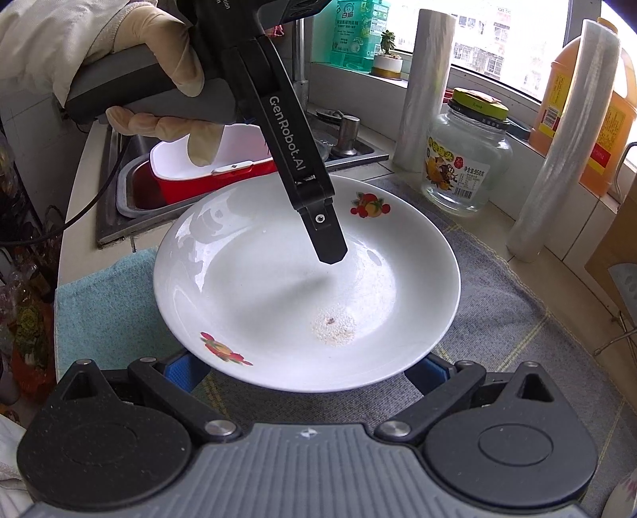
1. At what distance from the camera does the plate located at (278,299) appear? Spell it out.
One hundred seventy millimetres.
2. How far into the scene is the point at (528,300), counting from the camera? Spell it out.
Two hundred forty-two millimetres.
3. Which is at a greater distance from the camera, the point at (123,313) or the point at (385,143)?
The point at (385,143).
4. Identify whichever of the point at (119,301) and the point at (310,24) lies farther from the camera.
The point at (310,24).
5. Let me know whether the point at (105,309) is farther from the camera than 530 millimetres.
No.
6. how far away is the point at (71,338) from the camera in this shot
Spell it out.
One hundred ninety-one millimetres.
7. Can you measure the plate located at (278,299) to the point at (385,143)? Spell it out.
Four hundred thirty-six millimetres.
8. Kindly provide the distance between the point at (123,313) and the point at (105,309). Spell it out.
Twenty-one millimetres.
